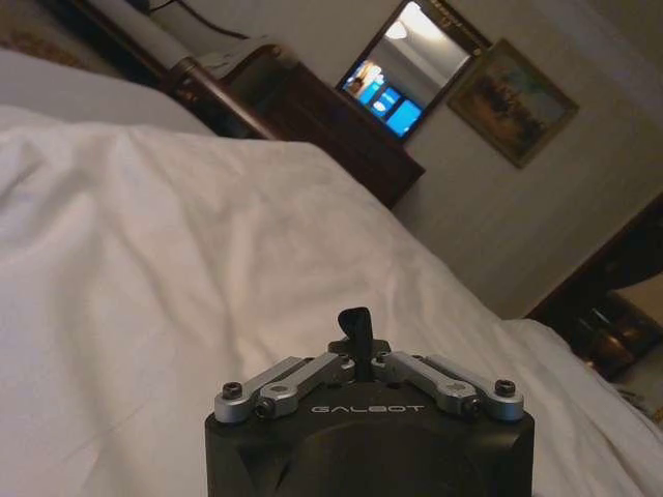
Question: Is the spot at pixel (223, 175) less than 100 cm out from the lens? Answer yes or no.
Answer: Yes.

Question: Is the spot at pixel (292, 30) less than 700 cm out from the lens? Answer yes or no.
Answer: Yes.

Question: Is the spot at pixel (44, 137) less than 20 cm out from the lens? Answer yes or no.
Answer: No.

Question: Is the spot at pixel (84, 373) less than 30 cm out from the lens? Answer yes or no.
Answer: Yes.

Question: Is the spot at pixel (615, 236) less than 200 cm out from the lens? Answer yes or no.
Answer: No.

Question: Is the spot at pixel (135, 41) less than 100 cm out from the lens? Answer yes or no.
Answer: No.

